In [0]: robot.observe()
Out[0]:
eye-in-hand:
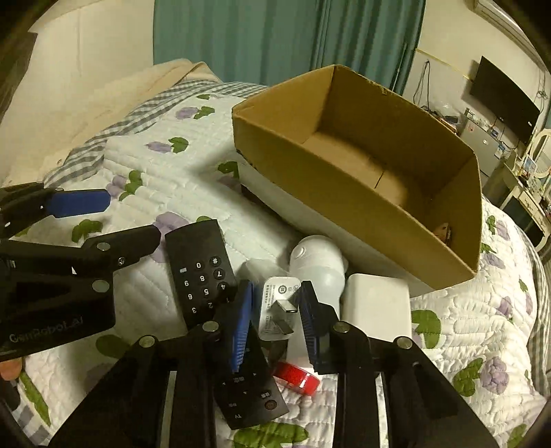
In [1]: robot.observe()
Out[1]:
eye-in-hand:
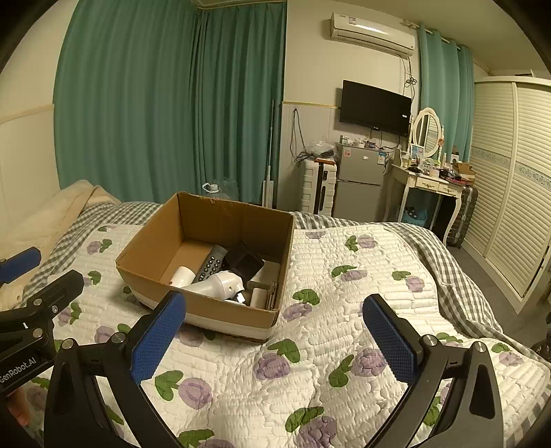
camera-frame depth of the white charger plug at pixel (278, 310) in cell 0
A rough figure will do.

11 cm

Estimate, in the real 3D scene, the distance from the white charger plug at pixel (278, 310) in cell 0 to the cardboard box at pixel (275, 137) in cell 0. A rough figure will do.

10 cm

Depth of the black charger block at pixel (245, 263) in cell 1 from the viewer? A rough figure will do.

31 cm

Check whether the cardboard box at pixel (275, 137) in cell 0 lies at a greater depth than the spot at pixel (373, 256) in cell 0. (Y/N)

N

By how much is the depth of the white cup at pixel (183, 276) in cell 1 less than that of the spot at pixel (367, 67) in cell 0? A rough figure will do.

101 cm

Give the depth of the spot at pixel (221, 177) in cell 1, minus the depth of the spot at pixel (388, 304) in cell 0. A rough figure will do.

201 cm

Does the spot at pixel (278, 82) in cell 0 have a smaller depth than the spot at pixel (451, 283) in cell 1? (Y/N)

N

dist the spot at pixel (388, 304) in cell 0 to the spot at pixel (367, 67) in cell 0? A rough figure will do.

203 cm

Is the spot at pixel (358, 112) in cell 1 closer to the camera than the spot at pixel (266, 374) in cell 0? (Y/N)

N

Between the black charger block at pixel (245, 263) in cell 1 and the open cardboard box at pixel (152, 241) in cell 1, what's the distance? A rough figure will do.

15 cm

